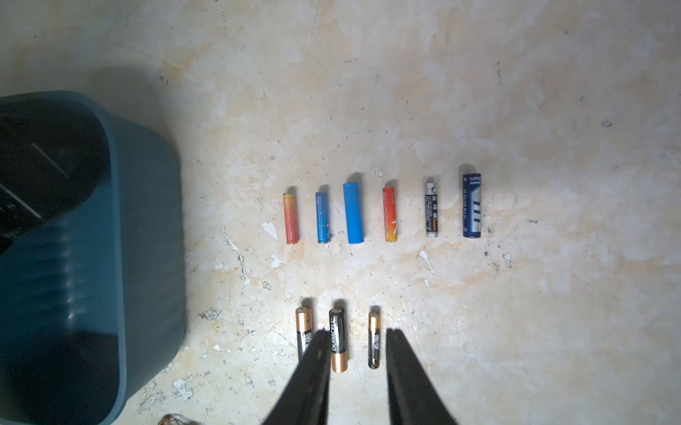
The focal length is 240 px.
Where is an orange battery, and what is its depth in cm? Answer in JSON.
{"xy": [388, 191], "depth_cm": 19.9}
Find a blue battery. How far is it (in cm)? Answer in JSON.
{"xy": [351, 188], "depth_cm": 20.1}
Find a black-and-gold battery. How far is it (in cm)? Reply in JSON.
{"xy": [337, 313], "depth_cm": 20.7}
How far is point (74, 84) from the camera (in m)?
0.255
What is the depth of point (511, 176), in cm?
19.3
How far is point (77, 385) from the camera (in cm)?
22.6
